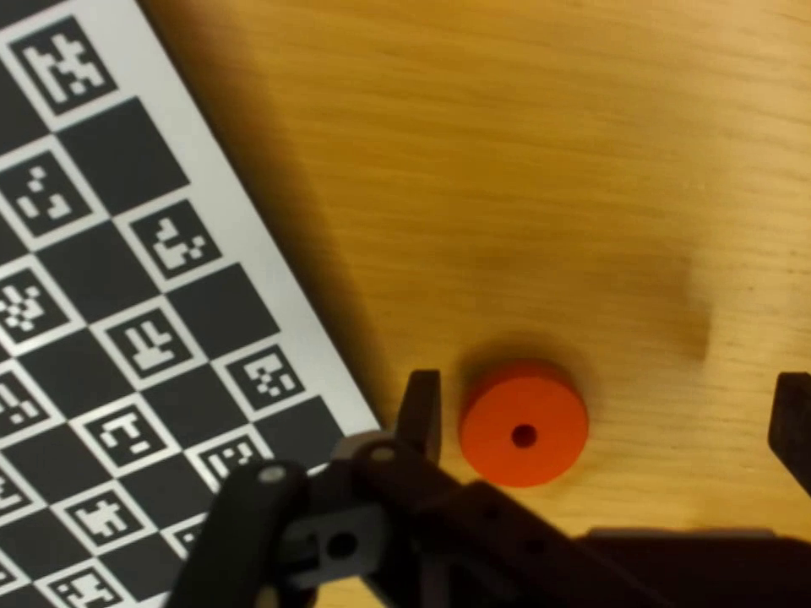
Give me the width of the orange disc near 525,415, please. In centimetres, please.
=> 3.7 cm.
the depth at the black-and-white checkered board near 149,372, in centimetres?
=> 15.6 cm.
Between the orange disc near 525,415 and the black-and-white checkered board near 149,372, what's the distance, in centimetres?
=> 9.8 cm.
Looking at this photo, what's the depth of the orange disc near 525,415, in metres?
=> 0.172 m.
